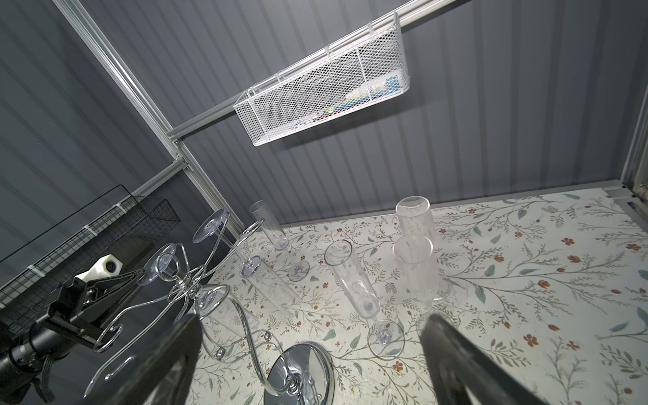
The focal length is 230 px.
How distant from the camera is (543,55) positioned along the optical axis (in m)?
0.425

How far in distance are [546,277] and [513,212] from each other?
168mm

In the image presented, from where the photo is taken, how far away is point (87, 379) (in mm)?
590

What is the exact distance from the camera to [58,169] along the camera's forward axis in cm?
60.1

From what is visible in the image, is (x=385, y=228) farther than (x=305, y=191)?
No

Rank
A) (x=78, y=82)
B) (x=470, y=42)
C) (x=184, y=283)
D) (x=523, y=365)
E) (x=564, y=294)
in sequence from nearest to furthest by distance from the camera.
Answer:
1. (x=184, y=283)
2. (x=523, y=365)
3. (x=564, y=294)
4. (x=470, y=42)
5. (x=78, y=82)

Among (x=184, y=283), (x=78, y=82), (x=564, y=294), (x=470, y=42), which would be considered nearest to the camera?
(x=184, y=283)

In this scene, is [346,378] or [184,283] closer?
[184,283]

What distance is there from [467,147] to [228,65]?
0.664m

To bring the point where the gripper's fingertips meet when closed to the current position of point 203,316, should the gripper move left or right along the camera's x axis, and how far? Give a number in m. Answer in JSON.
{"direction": "left", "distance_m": 0.141}

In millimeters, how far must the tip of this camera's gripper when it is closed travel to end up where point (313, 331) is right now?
497

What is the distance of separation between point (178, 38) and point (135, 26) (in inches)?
5.78

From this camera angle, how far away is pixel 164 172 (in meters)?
0.815

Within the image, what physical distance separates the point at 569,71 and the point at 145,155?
3.701ft

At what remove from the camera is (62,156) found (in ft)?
2.004

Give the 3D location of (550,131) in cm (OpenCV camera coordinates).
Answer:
(51.9, -13.4, 49.2)

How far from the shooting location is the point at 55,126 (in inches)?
23.88

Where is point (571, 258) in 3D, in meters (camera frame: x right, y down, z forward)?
(0.474, 0.103, 0.413)

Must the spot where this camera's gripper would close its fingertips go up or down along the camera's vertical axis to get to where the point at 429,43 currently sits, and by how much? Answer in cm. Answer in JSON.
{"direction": "up", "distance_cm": 34.8}

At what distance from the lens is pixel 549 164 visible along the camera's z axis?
528mm

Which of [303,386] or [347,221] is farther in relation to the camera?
[347,221]

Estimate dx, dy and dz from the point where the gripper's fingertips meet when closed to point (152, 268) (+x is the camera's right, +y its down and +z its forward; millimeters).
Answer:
(-252, 55, 264)

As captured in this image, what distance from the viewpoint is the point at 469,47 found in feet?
1.478

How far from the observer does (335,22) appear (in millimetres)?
495

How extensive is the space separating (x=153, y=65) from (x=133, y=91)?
13.5cm

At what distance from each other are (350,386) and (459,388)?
423mm

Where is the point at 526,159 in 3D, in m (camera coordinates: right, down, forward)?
(0.509, -0.085, 0.537)
